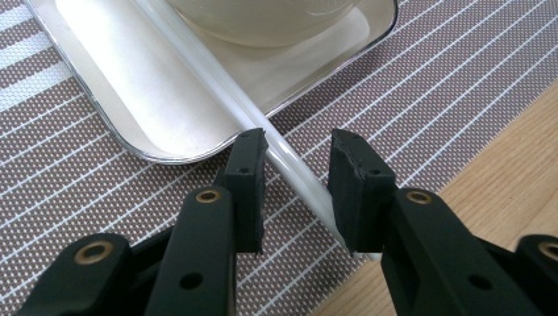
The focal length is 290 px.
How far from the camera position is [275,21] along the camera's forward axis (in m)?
0.11

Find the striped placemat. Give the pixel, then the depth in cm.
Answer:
(427,104), 14.6 cm

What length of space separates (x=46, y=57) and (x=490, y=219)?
0.737 feet

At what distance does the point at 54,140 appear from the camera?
0.13 m

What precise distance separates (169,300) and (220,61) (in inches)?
4.74

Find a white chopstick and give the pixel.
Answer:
[290,163]

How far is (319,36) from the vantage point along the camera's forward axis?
0.497 ft

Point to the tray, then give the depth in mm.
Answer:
(119, 124), 113 mm

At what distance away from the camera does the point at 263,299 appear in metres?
0.11

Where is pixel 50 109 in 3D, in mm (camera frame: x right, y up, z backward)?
(-106, 22, -131)

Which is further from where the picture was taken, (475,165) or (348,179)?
(475,165)

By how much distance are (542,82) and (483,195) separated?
8.1 cm

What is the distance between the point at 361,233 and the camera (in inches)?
3.12

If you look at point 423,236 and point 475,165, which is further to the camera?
point 475,165

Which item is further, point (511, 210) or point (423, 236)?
point (511, 210)

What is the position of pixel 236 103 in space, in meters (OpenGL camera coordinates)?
(-0.015, 0.019, -0.100)

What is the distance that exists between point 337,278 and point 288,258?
0.83 inches

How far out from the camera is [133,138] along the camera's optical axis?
0.372 feet

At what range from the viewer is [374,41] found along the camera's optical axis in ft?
0.44

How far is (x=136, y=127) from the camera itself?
0.408 ft
